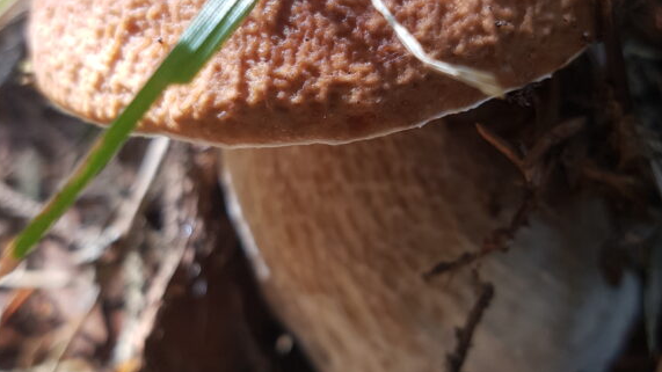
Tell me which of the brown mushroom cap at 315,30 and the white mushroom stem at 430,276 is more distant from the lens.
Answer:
The white mushroom stem.
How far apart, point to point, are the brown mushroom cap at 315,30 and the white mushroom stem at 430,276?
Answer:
5.8 centimetres.
